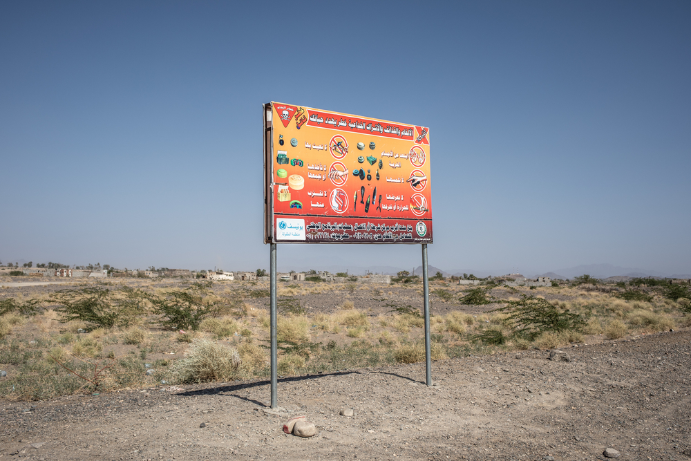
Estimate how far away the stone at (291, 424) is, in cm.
571.1
